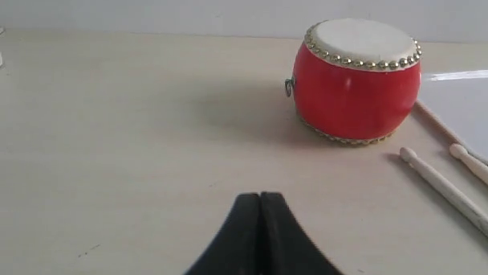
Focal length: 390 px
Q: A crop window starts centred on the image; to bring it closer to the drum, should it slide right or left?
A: right
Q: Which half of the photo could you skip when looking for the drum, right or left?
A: left
